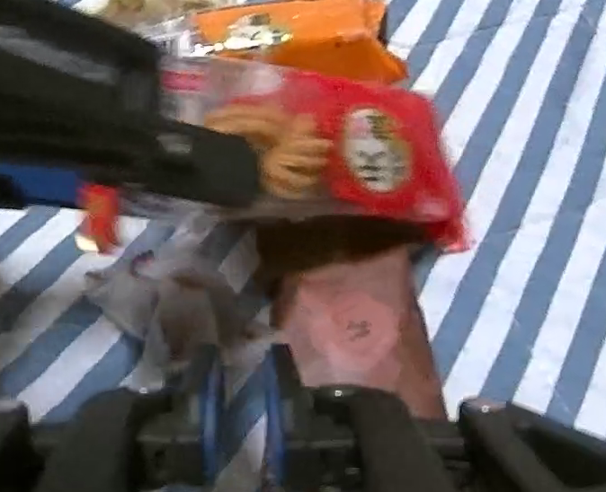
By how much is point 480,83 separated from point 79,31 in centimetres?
20.7

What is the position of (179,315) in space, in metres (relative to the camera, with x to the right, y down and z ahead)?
(-0.038, 0.022, 0.202)

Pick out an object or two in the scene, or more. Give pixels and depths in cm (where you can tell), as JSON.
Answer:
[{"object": "brown packet", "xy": [359, 324], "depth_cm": 19.9}, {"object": "clear wrapper", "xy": [179, 304]}]

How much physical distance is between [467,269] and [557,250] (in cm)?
3.4

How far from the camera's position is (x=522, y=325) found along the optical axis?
20.7 centimetres

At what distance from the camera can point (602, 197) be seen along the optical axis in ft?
0.76

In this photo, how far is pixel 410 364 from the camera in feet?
0.64

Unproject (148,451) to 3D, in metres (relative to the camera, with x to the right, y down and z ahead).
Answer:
(-0.022, 0.030, 0.092)

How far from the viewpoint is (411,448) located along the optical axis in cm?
8.2

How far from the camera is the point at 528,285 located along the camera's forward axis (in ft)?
0.71

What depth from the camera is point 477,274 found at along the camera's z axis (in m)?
0.22

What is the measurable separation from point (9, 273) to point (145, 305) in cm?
5.6

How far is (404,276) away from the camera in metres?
0.21

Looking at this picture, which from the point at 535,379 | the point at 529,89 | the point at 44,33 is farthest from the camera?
the point at 529,89

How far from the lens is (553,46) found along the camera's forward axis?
0.899ft

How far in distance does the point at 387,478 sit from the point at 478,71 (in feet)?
0.76

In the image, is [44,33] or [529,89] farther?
[529,89]

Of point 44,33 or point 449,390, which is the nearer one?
point 44,33
